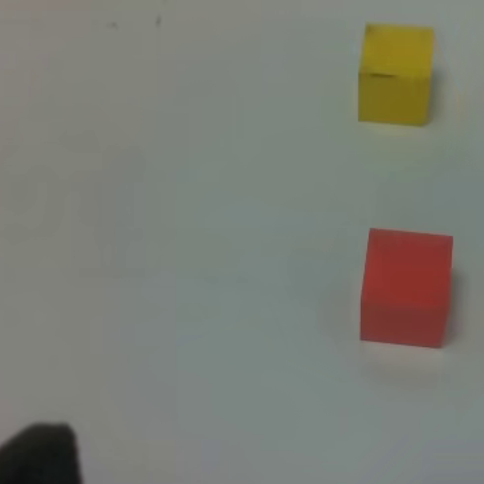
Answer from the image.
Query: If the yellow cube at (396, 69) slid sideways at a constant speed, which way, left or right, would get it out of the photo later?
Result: left
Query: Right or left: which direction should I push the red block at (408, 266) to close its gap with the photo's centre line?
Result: left
